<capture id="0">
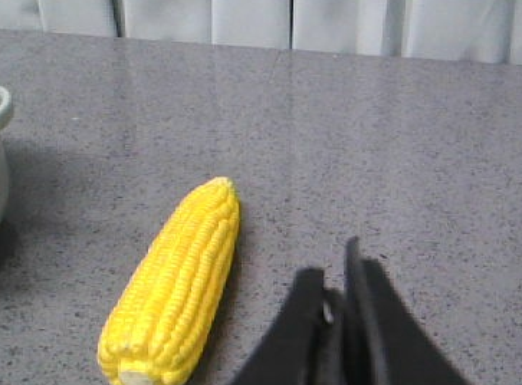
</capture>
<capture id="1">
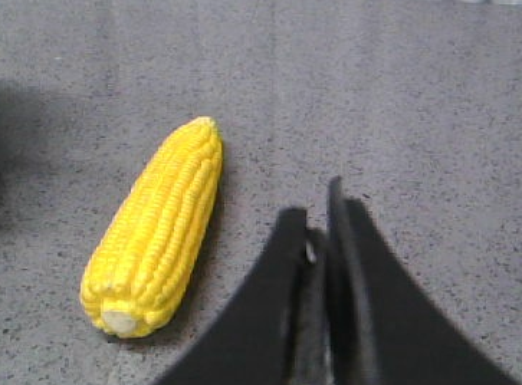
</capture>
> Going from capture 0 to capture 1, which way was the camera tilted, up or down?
down
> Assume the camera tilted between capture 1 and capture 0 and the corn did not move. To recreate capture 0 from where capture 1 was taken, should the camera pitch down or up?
up
